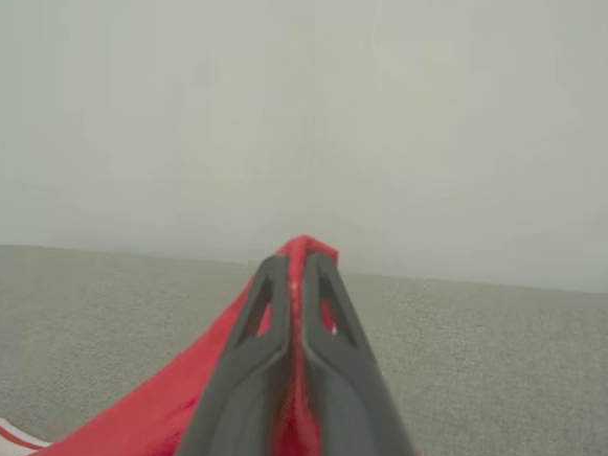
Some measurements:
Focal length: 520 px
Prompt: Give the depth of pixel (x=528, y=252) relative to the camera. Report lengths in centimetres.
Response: 51.5 cm

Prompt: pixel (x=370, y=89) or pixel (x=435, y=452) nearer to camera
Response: pixel (x=435, y=452)

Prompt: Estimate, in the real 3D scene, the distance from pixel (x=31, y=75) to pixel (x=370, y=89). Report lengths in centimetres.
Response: 44.8 cm

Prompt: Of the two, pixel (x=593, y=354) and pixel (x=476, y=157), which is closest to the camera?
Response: pixel (x=593, y=354)

